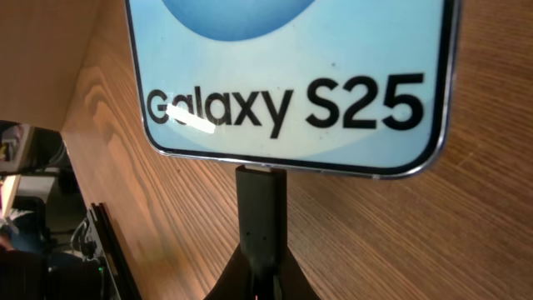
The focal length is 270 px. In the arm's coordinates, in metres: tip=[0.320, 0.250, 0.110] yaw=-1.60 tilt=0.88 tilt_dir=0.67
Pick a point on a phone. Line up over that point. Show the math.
Phone: at (296, 83)
Going straight down, the gripper lands at: (369, 226)
Error right in the image ≈ 0.038 m (as if seen from straight overhead; perspective puts the point's pixel left of the landing spot)
Error up in the image ≈ 0.038 m
Image right, in the arm's axes = (cos(yaw), sin(yaw)) = (cos(-1.60), sin(-1.60)) = (-0.029, -1.000)
Image up, in the arm's axes = (-sin(yaw), cos(yaw)) = (1.000, -0.029)
Move = error right × image right + error up × image up = 0.038 × (-0.029, -1.000) + 0.038 × (1.000, -0.029) = (0.037, -0.039) m
Goal = tip + move = (0.320, 0.250) + (0.037, -0.039) = (0.357, 0.211) m
Distance to move = √(0.037² + (-0.039)²) = 0.054 m
Lined up before the move (within 0.02 m)? 0.054 ≥ 0.02, so no
